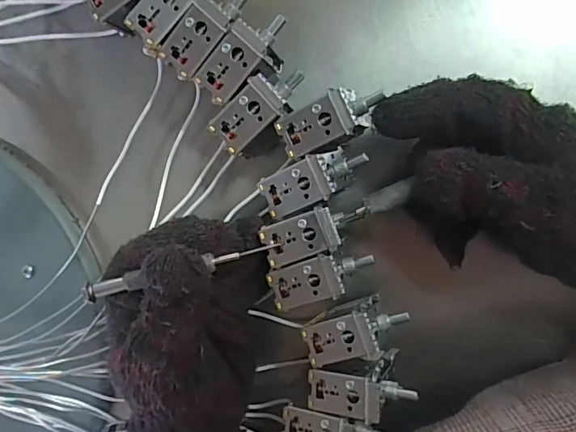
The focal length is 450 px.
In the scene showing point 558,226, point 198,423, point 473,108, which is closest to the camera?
point 558,226

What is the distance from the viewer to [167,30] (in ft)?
0.759

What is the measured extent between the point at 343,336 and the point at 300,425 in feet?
0.188

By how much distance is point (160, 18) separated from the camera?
0.233m

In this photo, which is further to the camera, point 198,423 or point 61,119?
point 61,119

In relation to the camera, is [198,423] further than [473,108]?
Yes

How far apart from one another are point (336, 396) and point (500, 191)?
131 mm

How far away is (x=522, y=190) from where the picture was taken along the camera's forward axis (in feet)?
0.611

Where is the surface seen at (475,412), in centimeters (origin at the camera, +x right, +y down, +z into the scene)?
(9.2, 9.6, 22.1)

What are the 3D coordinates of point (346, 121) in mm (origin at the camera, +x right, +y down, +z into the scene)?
(28, -45, 216)

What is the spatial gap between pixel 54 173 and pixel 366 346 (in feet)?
0.814

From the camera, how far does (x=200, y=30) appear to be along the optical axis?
22.9 centimetres

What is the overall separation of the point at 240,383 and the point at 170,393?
0.185 feet

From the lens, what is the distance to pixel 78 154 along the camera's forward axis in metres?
0.317

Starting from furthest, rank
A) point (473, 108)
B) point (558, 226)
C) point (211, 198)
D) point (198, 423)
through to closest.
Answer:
point (211, 198) → point (198, 423) → point (473, 108) → point (558, 226)

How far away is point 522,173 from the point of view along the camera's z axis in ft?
0.615

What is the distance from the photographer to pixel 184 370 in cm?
21.3

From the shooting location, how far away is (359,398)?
0.755ft

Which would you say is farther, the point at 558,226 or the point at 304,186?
the point at 304,186

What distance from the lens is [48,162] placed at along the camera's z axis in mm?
326

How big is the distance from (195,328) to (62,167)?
18.1cm

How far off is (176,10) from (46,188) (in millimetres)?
169

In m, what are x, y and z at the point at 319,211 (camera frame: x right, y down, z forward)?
(0.016, -0.002, 0.226)
